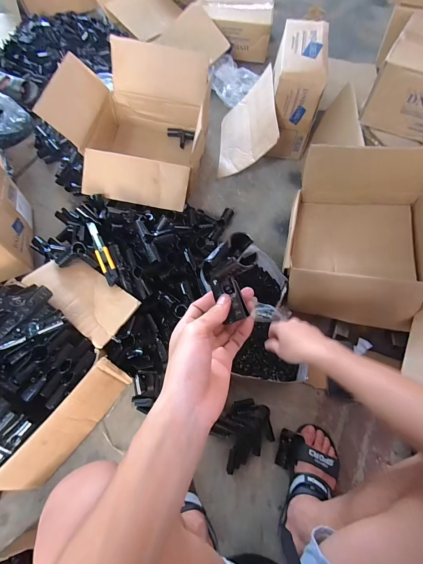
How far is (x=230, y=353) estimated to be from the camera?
1.072 ft

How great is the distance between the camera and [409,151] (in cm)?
69.3

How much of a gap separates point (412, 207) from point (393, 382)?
65.3 cm

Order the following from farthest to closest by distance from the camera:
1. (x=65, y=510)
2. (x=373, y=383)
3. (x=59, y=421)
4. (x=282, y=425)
(x=282, y=425) > (x=59, y=421) > (x=373, y=383) > (x=65, y=510)

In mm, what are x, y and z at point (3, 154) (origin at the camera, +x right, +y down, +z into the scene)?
(-734, -449, 972)

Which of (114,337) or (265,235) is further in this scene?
(265,235)

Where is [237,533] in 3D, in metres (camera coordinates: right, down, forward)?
(0.058, 0.552, 0.606)

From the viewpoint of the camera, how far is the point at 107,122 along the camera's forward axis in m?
0.931

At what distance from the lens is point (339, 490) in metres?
0.629

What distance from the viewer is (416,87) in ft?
2.030

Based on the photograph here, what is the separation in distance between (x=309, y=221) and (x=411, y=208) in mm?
282

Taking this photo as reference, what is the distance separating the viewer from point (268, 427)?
0.673 meters

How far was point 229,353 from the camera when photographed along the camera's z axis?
0.326m

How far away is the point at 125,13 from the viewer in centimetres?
132.7

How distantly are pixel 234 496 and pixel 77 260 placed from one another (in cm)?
68.4

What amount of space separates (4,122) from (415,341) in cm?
140.6

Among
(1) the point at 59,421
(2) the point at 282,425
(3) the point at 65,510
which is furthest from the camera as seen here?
(2) the point at 282,425

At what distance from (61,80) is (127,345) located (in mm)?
760

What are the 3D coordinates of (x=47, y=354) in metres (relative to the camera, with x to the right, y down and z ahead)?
(-0.338, 0.149, 0.568)

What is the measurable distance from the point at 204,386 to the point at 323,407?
1.917 ft

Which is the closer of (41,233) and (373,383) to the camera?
(373,383)

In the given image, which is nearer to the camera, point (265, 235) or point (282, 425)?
point (282, 425)

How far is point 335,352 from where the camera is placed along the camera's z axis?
0.421 metres
